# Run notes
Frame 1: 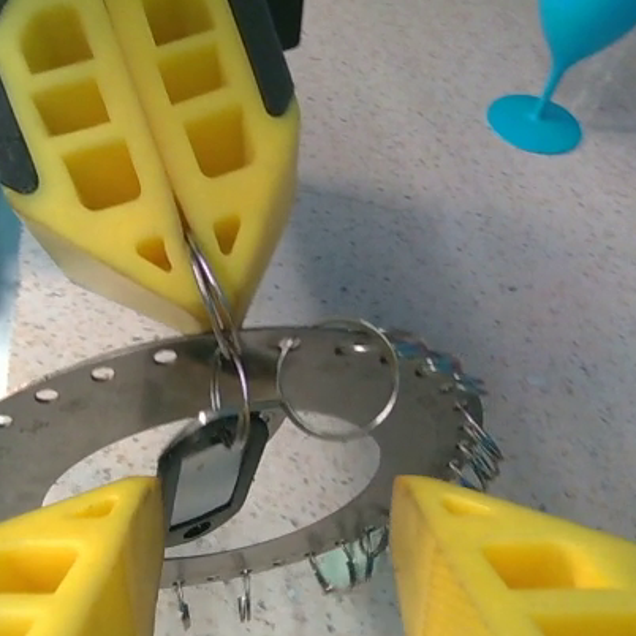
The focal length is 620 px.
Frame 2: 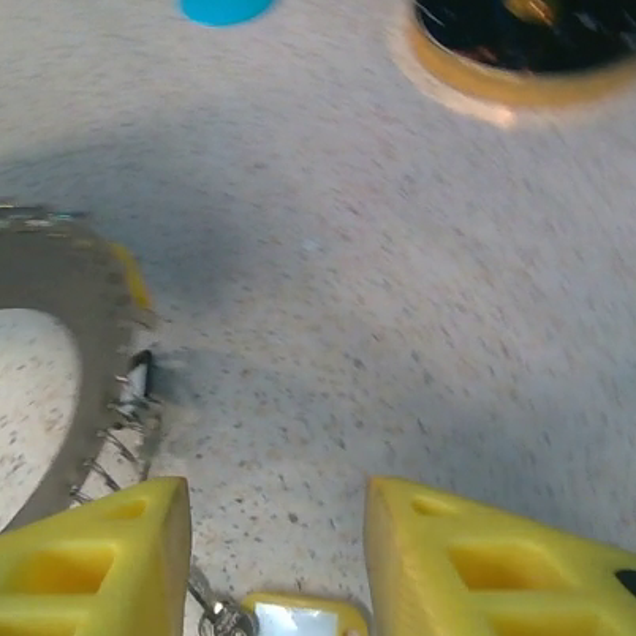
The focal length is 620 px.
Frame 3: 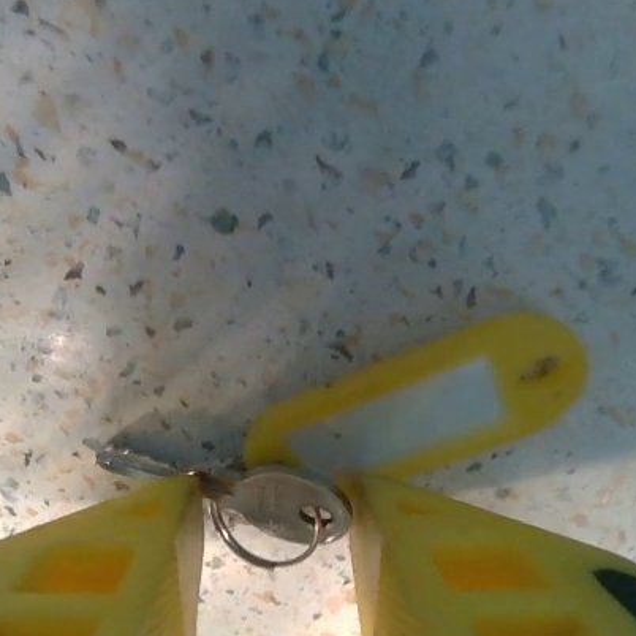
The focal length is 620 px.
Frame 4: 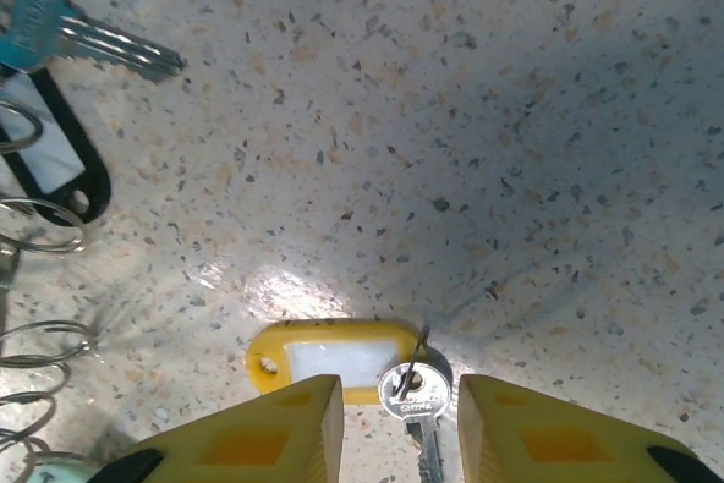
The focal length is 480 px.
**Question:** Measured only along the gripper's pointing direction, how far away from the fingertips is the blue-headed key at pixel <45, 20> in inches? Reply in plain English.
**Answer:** 2.4 in or so.

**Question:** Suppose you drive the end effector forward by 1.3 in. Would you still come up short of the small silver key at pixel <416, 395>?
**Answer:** no

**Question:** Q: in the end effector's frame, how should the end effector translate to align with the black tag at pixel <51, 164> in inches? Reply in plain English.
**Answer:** 3.7 in left and 1.2 in up should do it.

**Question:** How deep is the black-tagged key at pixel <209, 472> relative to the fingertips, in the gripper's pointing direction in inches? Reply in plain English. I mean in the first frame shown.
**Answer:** Approximately 1.1 in.

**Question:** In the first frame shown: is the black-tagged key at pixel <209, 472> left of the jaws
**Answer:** yes

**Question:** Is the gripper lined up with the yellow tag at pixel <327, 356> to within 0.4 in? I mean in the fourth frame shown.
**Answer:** no

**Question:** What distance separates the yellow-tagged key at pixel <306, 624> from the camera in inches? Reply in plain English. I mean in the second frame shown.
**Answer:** Roughly 8.9 in from the viewpoint.

